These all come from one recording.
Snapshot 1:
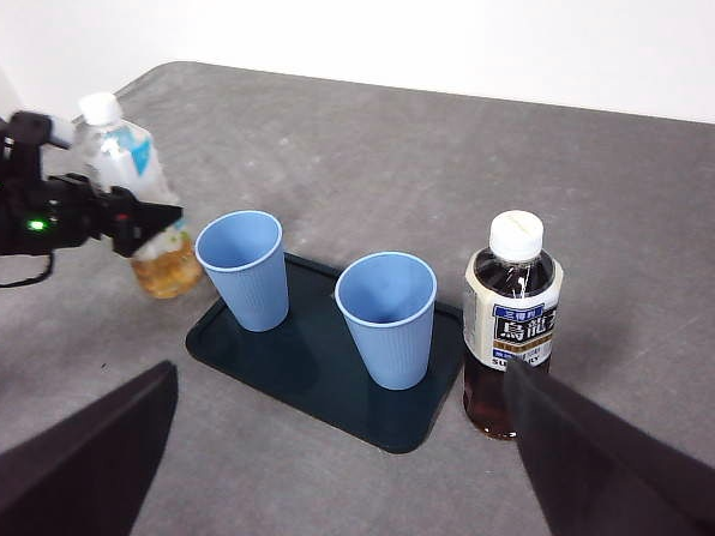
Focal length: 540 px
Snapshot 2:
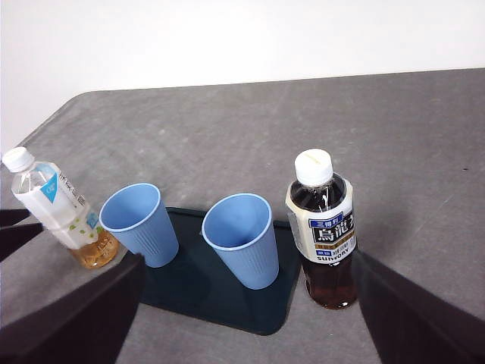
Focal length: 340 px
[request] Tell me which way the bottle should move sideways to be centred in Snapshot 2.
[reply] left
